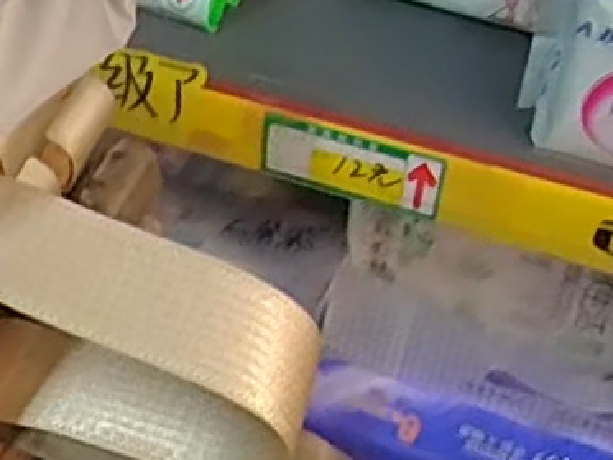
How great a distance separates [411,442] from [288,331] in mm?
286

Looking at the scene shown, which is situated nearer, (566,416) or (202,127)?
(202,127)

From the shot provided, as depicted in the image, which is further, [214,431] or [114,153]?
[114,153]

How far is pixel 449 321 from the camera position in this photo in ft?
2.022

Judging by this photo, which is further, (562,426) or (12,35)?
(562,426)

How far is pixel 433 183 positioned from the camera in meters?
0.488

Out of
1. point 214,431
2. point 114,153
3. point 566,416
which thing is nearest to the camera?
point 214,431

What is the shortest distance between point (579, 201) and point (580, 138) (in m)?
0.028

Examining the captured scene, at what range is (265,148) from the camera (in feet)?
1.682

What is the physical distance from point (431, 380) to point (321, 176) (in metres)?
0.169

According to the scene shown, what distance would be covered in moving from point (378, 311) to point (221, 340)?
11.77 inches

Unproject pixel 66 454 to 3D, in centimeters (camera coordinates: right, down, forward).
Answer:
(-8.4, 7.8, 36.6)

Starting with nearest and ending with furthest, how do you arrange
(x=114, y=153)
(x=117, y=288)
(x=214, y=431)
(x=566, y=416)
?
(x=117, y=288) → (x=214, y=431) → (x=114, y=153) → (x=566, y=416)

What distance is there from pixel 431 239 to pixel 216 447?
1.127 ft

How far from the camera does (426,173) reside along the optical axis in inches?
19.16

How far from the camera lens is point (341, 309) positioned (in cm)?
62.9

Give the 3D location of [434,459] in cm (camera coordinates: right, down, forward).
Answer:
(7.1, 12.8, 60.8)

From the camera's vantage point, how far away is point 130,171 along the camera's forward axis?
472mm

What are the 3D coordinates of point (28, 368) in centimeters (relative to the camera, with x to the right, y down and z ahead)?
(-10.3, 5.2, 38.5)

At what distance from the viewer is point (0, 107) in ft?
1.096

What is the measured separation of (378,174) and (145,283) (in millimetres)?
190

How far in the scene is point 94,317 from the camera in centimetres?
32.4

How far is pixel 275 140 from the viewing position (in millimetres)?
509
